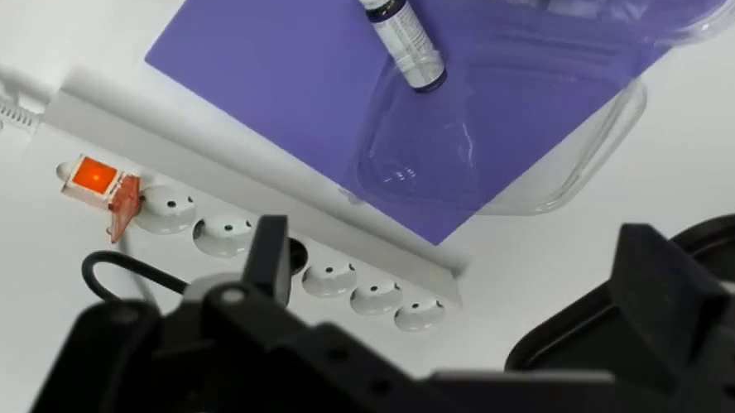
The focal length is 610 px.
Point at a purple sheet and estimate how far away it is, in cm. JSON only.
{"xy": [268, 45], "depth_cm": 36.5}
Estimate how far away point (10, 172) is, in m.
0.390
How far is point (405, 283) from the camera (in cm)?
45.3
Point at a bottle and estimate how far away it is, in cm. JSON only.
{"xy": [390, 14], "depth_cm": 34.1}
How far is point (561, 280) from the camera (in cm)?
54.1
